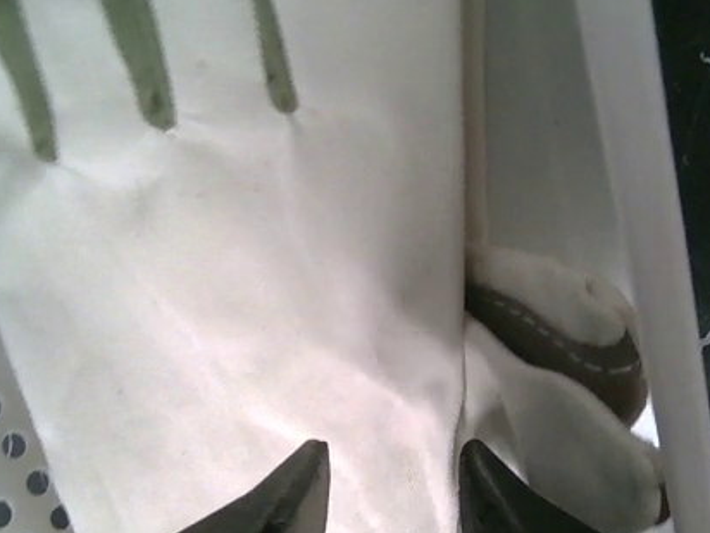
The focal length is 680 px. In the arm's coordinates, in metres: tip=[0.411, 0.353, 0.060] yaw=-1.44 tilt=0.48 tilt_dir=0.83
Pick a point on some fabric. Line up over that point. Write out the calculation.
Fabric: pixel (216, 230)
Where the gripper would land: (401, 443)
Gap right in the picture ≈ -0.048 m
Gap up in the picture ≈ 0.042 m
Picture right, in the arm's axes = (cos(yaw), sin(yaw)) = (cos(-1.44), sin(-1.44)) = (0.130, -0.991)
Picture up, in the arm's axes = (-sin(yaw), cos(yaw)) = (0.991, 0.130)
Move = gap right * picture right + gap up * picture up = -0.048 * (0.130, -0.991) + 0.042 * (0.991, 0.130) = (0.035, 0.053) m
Target = tip + move = (0.411, 0.353) + (0.035, 0.053) = (0.446, 0.406) m
Distance to move = sqrt(0.035^2 + 0.053^2) = 0.064 m
Lined up to begin with (within 0.02 m)? 0.064 >= 0.02, so no
